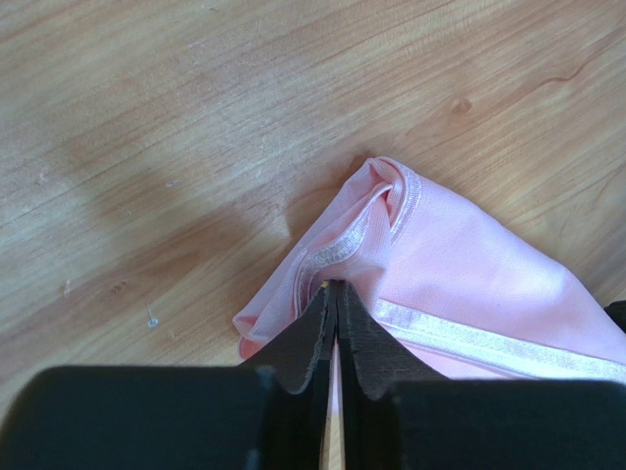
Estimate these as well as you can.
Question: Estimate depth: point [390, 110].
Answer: About 14.7 centimeters from the camera.

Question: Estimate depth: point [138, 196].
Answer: About 12.4 centimeters from the camera.

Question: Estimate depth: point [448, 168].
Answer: About 16.5 centimeters from the camera.

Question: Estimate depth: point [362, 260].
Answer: About 14.5 centimeters from the camera.

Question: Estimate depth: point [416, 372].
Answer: About 7.6 centimeters from the camera.

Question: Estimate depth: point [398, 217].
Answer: About 15.0 centimeters from the camera.

